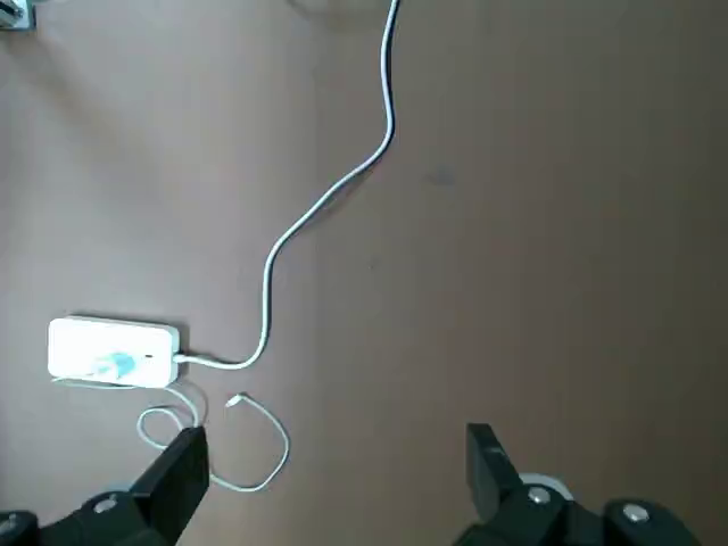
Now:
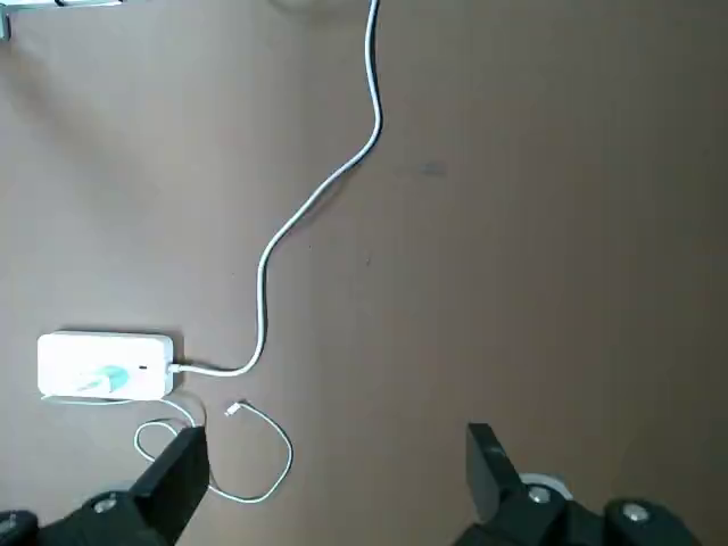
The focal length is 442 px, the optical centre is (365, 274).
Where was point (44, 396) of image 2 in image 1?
[55, 378]
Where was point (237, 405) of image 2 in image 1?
[238, 397]
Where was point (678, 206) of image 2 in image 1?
[684, 226]
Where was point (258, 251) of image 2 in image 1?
[266, 250]
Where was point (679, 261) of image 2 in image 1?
[681, 280]
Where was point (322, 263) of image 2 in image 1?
[328, 264]
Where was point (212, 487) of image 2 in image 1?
[212, 477]
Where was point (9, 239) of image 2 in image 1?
[25, 224]
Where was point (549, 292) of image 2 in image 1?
[550, 305]
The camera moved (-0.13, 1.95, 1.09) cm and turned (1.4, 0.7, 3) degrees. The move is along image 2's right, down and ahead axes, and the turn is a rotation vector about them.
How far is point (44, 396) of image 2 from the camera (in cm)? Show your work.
In image 1: (55, 378)
Lens distortion: small
Corrected for the turn = (55, 378) rotated by (-1.4, -0.7, -3) degrees = (51, 407)
Shift in y = 407 - 396 = 11 px
Pixels from centre = 407 - 274 = 133 px
Depth = (focal length * move down - pixels from centre * move ahead) / shift = (442 * 1.95 - 133 * 1.09) / 11 = (861.9 - 144.97) / 11 = 716.93 / 11 = 65.2 cm
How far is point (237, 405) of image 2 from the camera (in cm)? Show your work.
In image 1: (238, 397)
Lens distortion: small
Corrected for the turn = (238, 397) rotated by (-1.4, -0.7, -3) degrees = (238, 416)
Shift in y = 416 - 405 = 11 px
Pixels from centre = 416 - 274 = 142 px
Depth = (focal length * move down - pixels from centre * move ahead) / shift = (442 * 1.95 - 142 * 1.09) / 11 = (861.9 - 154.78) / 11 = 707.12 / 11 = 64.3 cm
